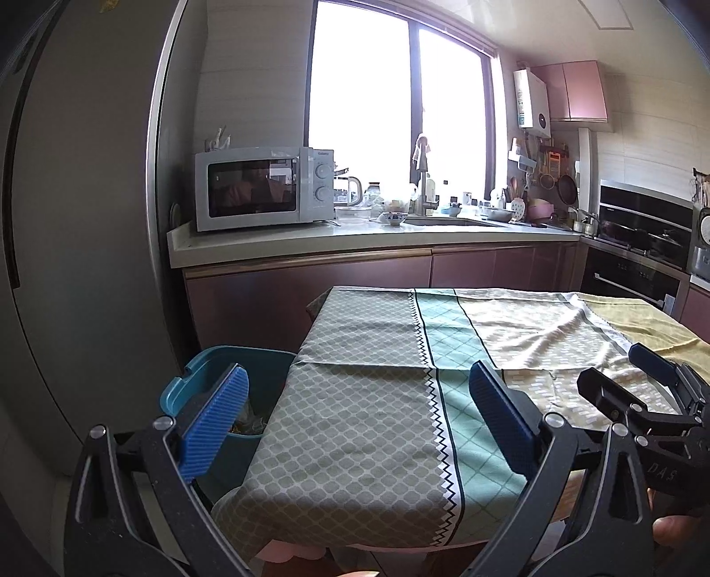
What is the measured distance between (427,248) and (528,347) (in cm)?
53.4

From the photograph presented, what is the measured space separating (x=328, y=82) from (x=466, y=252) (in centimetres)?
111.7

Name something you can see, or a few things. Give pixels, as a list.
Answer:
- teal hard-plastic trash bin (208, 377)

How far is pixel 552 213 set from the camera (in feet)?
5.53

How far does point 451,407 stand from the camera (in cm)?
24.5

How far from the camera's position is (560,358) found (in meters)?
0.31

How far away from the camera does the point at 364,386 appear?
10.94 inches

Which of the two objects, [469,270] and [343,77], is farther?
[343,77]

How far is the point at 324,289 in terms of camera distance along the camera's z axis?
724mm

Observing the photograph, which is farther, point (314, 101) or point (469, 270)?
point (314, 101)

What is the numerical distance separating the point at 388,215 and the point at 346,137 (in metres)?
0.67

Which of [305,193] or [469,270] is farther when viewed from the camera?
[469,270]

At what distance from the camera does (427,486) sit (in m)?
0.16

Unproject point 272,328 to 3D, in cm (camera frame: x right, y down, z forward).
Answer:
(-22.8, 10.8, 69.7)

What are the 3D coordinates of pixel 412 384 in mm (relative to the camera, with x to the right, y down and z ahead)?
(59, 106, 282)

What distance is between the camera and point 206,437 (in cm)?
6.9

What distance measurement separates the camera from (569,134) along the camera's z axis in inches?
61.07

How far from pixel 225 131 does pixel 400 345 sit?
3.653ft
